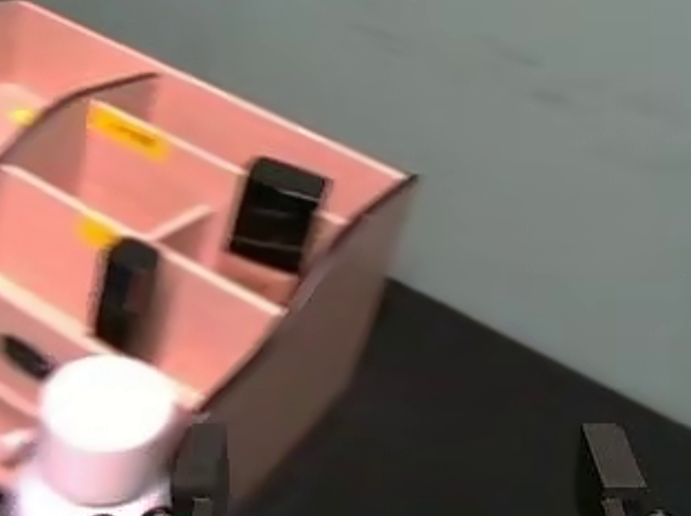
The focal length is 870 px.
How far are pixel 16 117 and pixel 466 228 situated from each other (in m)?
0.30

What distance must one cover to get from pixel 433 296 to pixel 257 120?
227 mm

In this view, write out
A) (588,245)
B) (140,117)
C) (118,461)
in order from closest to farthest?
(118,461)
(140,117)
(588,245)

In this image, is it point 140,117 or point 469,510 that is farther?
point 140,117

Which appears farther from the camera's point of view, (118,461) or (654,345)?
(654,345)

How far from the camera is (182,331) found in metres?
0.40

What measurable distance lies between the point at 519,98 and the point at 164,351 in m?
0.29

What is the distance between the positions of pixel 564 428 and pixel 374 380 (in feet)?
0.39

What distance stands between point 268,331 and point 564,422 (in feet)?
0.83

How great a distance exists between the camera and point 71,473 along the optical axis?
239 mm

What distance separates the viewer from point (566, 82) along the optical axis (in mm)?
540

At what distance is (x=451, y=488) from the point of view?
18.16 inches

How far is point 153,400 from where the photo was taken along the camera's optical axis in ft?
0.82

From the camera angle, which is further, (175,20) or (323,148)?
(175,20)

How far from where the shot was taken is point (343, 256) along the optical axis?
38.9 cm

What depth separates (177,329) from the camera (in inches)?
15.65

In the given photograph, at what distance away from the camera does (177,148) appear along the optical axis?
17.22 inches

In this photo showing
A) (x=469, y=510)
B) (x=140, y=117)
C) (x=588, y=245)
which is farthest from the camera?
(x=588, y=245)

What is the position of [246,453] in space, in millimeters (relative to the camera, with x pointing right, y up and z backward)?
(-43, -85, -390)

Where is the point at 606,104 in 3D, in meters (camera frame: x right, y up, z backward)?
(0.163, 0.096, -0.534)

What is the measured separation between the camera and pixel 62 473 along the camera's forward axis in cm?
24.0

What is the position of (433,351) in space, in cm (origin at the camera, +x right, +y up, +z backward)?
(5.6, -5.9, -56.1)

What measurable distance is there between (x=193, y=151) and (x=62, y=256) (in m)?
0.08
